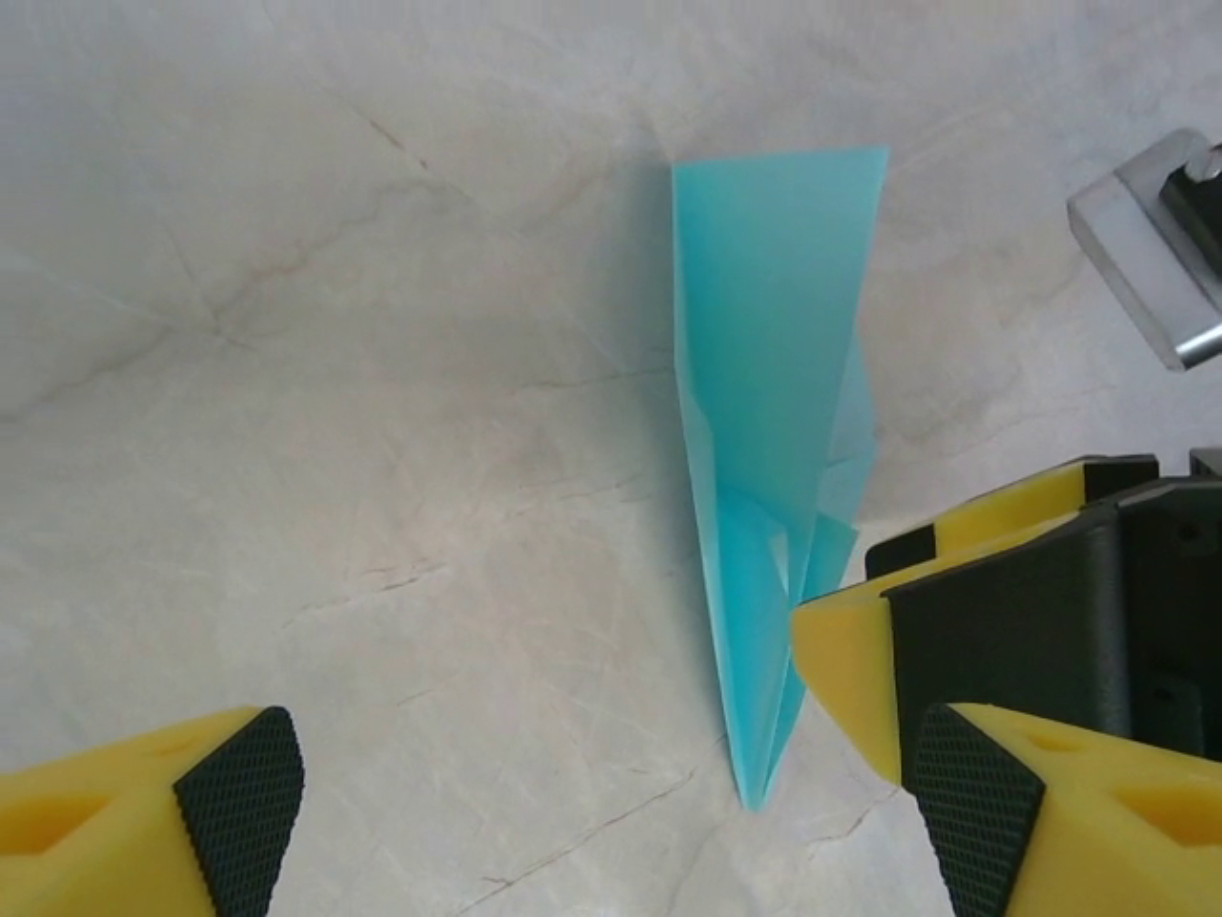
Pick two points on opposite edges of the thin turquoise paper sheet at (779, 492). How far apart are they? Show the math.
True size ≈ 18.3 cm
Endpoints: (779, 155), (779, 757)
Size in pixels = 757 - 155 = 602 px
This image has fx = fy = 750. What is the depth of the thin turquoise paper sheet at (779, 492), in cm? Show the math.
Distance = focal length · true size / size in pixels = 750 · 18.3 / 602 = 22.8 cm
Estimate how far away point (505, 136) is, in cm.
21.2
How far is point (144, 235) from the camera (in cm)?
16.2
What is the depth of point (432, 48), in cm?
20.3
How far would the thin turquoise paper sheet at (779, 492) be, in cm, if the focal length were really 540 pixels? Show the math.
Distance = focal length · true size / size in pixels = 540 · 18.3 / 602 = 16.4 cm
